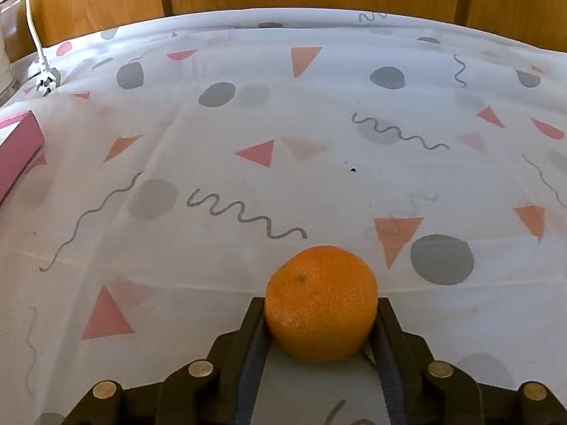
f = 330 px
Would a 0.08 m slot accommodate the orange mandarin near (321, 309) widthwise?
yes
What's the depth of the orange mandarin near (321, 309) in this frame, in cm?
9.6 cm
